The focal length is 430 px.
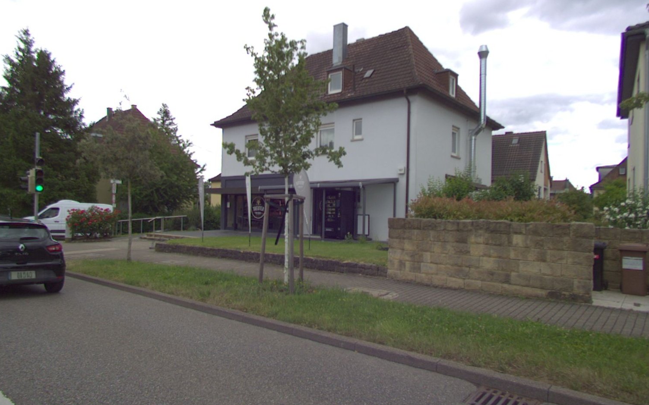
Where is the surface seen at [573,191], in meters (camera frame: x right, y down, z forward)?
(35.99, -1.57, 65.27)

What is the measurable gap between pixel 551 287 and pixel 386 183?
11.4 m

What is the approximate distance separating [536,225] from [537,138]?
128 ft

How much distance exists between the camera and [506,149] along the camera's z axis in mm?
43438

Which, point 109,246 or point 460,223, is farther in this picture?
point 109,246

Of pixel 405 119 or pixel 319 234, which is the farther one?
pixel 319 234

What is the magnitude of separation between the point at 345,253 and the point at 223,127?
644 inches

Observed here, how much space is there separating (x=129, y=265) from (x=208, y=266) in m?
2.12

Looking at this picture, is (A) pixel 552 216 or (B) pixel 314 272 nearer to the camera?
(A) pixel 552 216

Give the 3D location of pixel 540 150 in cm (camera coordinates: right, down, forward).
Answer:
(1990, -469, 4137)

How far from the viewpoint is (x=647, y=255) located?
8.08 meters

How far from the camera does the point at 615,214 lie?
966 cm

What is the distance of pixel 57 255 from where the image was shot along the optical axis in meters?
7.61

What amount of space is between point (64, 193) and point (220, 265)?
940 inches

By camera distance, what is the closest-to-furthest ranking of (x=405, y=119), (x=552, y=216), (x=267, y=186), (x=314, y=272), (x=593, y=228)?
(x=593, y=228)
(x=552, y=216)
(x=314, y=272)
(x=405, y=119)
(x=267, y=186)

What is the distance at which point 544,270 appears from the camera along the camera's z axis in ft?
25.6

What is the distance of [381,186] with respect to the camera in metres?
19.1

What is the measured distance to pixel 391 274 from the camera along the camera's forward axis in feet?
31.7

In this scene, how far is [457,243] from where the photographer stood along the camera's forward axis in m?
8.74

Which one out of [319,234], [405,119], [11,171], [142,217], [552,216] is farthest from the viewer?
[142,217]

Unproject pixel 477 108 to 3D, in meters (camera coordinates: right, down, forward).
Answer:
(8.74, -5.23, 25.38)

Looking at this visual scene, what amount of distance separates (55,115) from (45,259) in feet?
91.4

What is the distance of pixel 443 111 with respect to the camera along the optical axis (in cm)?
2031
